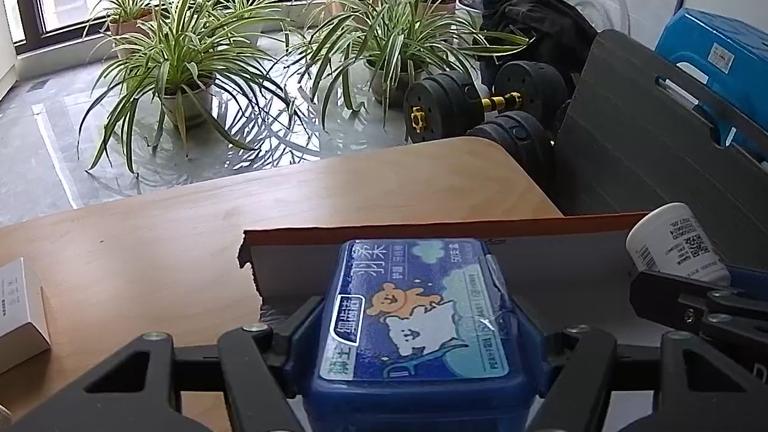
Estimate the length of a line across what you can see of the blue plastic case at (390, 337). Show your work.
Real size ≈ 5.4 cm
Edges: (319, 337), (520, 339)
Apparent size = √((520 - 319)² + (339 - 337)²) = 201 px
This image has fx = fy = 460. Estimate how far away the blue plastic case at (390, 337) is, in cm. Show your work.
Depth = focal length × real size / apparent size = 460 × 5.4 / 201 = 12.4 cm
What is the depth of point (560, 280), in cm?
25.3
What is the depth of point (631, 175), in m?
0.682
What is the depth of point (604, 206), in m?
0.742
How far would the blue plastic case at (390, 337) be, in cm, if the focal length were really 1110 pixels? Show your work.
Depth = focal length × real size / apparent size = 1110 × 5.4 / 201 = 29.8 cm
